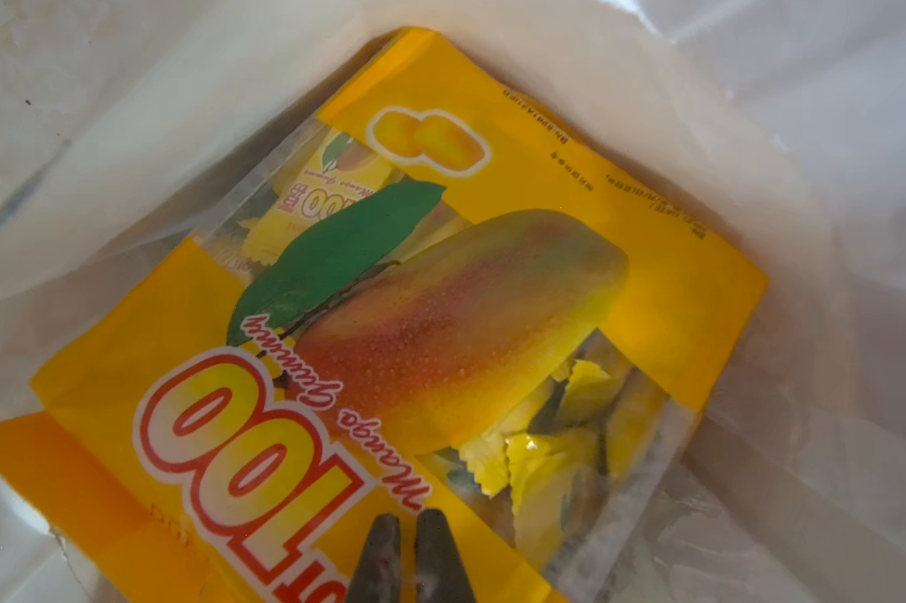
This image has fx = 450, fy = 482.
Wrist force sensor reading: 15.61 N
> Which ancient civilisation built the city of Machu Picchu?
The Inca civilisation
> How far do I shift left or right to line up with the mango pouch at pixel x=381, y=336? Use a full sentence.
With respect to the gripper tips, the lateral displacement of the mango pouch at pixel x=381, y=336 is 0.4cm left.
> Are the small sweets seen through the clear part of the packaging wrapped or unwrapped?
Individually wrapped
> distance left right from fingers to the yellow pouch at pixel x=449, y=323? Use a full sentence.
The left-right offset of the yellow pouch at pixel x=449, y=323 with respect to the end effector is 1.2cm right.
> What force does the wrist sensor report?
15.61 N
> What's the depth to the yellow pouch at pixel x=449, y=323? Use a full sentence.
As far as I can tell, the yellow pouch at pixel x=449, y=323 is 11.0cm from the camera.
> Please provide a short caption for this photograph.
Bag of mango gummies below a gripper
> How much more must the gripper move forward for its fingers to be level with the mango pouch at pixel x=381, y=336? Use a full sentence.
Depth-wise, along the approach, the mango pouch at pixel x=381, y=336 lies in front of the fingers by 3.0cm.
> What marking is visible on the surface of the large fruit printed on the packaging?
The printed fruit is covered with small, droplet-like spots.
